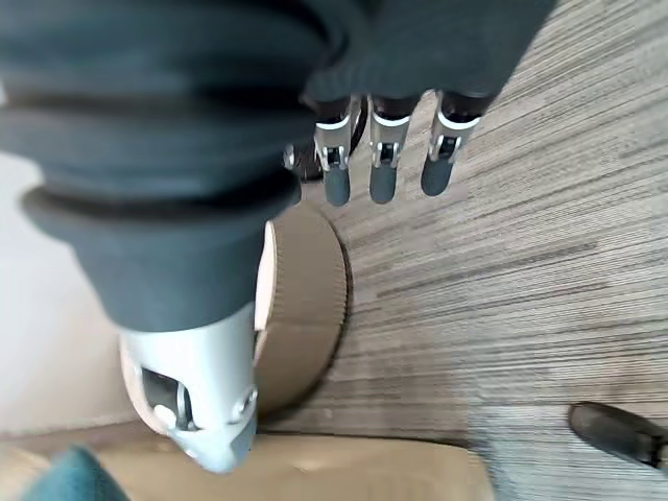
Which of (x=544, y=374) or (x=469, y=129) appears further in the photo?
(x=544, y=374)

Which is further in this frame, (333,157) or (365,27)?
(333,157)

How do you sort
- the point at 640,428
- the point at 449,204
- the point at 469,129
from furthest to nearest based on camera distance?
the point at 449,204 → the point at 640,428 → the point at 469,129

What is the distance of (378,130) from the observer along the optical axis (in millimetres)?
150

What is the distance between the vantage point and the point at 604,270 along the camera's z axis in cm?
50.1

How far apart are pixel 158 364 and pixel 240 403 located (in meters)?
0.024

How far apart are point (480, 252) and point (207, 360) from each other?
62.9 cm

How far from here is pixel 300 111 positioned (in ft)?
0.217

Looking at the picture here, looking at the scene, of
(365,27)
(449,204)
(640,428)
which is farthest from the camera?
(449,204)

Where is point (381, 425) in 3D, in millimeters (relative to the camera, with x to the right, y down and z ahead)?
(128, 324, 672)

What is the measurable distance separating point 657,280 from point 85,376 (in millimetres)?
1180

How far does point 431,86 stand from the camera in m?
0.089

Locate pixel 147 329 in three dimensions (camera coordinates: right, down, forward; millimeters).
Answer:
(-32, 12, 62)

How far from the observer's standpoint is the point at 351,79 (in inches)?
3.18

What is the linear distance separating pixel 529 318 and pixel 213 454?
58.5 cm

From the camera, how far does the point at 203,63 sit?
1.65 inches

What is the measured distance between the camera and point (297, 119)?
0.066 metres

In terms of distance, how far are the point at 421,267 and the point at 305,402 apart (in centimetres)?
42.2

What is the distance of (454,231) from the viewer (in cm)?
64.3

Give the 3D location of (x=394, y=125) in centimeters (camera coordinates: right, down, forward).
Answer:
(3.3, -6.2, 14.6)

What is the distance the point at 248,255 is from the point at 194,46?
0.038 metres

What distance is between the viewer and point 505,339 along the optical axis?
1.857 feet
